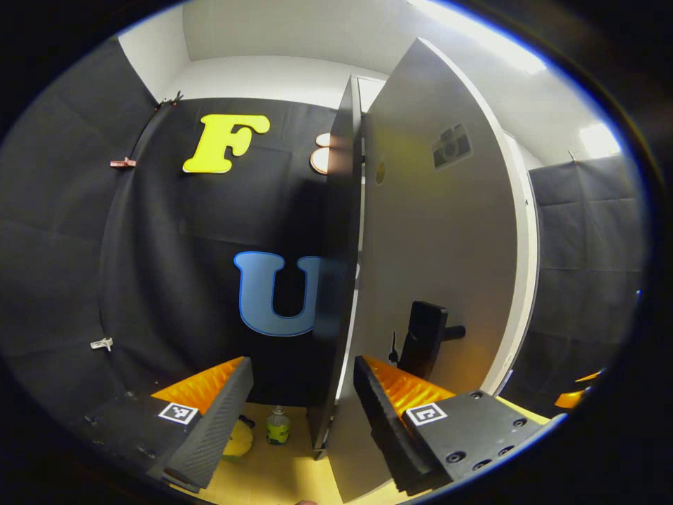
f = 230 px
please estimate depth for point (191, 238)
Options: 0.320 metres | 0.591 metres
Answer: 0.591 metres
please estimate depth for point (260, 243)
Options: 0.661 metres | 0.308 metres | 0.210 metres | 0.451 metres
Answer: 0.661 metres
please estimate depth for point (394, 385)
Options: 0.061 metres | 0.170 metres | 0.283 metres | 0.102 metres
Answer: 0.102 metres
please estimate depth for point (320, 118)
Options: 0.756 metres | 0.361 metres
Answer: 0.756 metres
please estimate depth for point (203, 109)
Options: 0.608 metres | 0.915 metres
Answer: 0.608 metres
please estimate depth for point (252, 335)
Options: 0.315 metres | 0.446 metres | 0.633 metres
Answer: 0.633 metres
